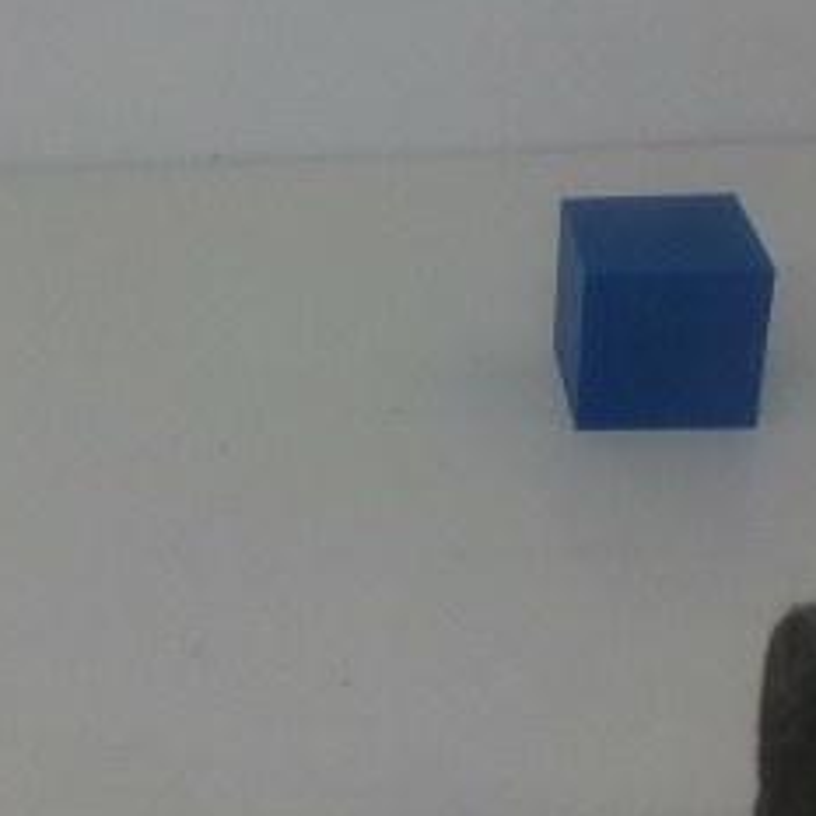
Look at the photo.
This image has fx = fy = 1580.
To be horizontally centred in the wrist-camera photo, does the blue cube at (667, 264) need to move right or left? Format: JSON
Answer:
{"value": "left"}
Would you say the blue cube at (667, 264) is wider than 35 millimetres? Format: JSON
Answer:
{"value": true}
